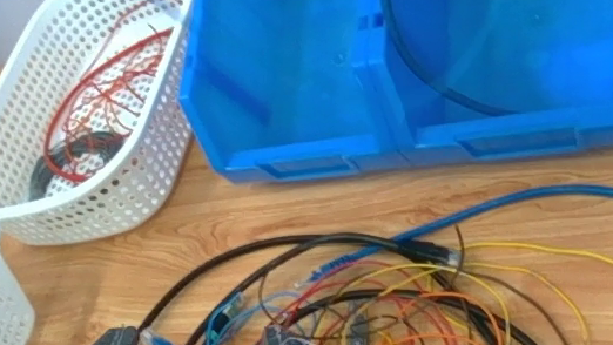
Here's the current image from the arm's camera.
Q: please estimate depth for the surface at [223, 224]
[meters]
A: 0.626 meters.
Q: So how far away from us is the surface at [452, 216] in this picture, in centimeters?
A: 53.1 centimeters.
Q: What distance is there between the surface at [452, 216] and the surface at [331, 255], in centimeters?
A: 8.9 centimeters.
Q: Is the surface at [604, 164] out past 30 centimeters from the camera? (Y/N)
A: Y.
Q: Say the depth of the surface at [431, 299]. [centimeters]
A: 48.9 centimeters.
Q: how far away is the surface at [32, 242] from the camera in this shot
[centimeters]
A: 69.3 centimeters.
